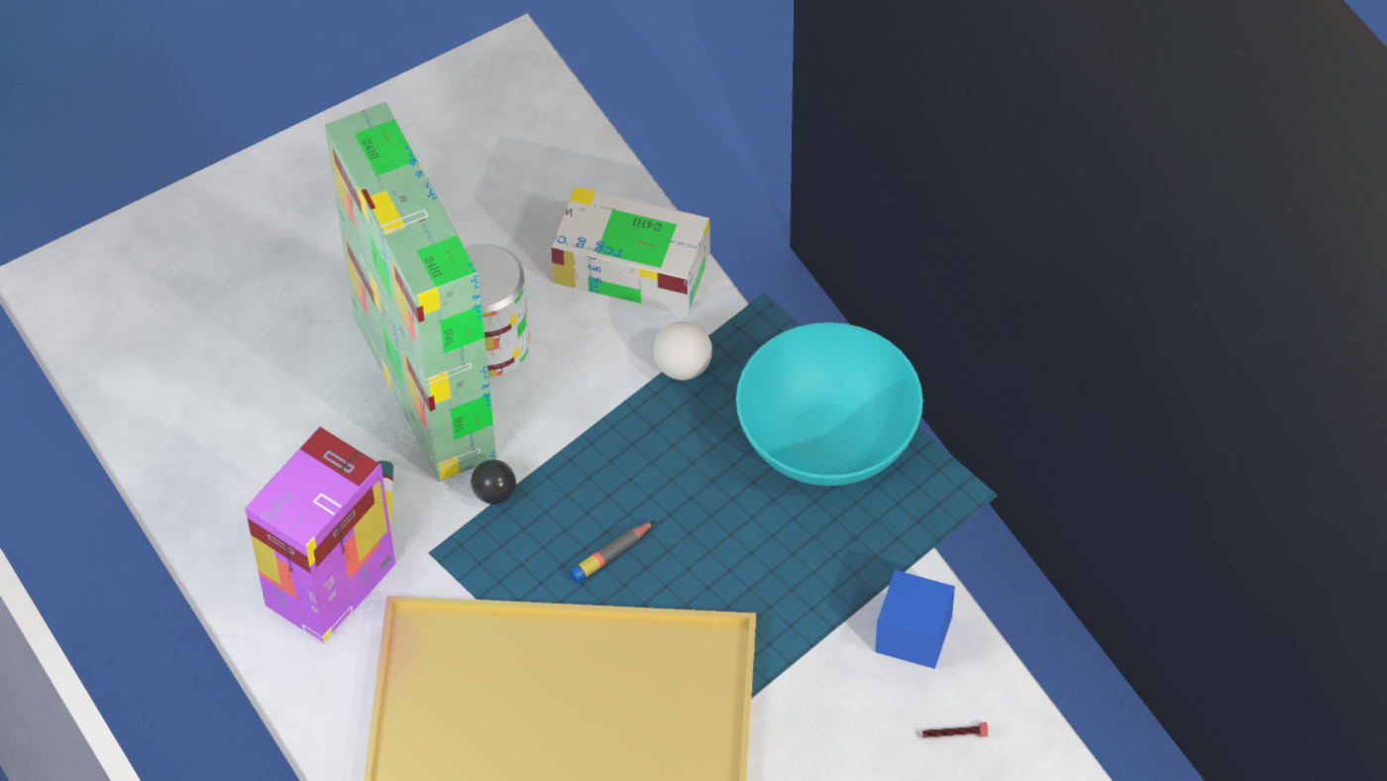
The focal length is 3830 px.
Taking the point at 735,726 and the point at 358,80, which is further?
the point at 358,80

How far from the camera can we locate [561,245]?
345.3 centimetres

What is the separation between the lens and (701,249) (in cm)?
346.8

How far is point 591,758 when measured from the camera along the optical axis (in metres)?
3.226

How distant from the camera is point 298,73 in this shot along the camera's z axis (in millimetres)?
4437

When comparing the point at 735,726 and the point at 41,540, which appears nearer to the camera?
the point at 735,726

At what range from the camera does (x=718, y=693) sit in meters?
3.259

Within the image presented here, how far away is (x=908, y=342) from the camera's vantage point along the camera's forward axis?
4094mm

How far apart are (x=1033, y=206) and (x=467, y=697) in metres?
0.766

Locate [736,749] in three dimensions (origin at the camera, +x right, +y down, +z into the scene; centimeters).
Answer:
(3.6, 30.3, 322.9)

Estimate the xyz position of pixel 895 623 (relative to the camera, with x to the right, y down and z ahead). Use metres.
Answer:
(0.170, 0.197, 3.236)

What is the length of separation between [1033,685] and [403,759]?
539 mm

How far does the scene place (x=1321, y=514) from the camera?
11.057ft

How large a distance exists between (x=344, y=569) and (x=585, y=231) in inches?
16.32

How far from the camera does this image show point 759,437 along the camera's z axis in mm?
3375

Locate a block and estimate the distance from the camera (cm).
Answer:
(914, 618), 323.9 cm

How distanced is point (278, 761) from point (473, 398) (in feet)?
2.552

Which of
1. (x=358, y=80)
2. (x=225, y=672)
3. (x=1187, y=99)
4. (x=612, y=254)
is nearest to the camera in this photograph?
(x=1187, y=99)

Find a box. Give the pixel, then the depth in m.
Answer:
(321, 534), 3.171 m
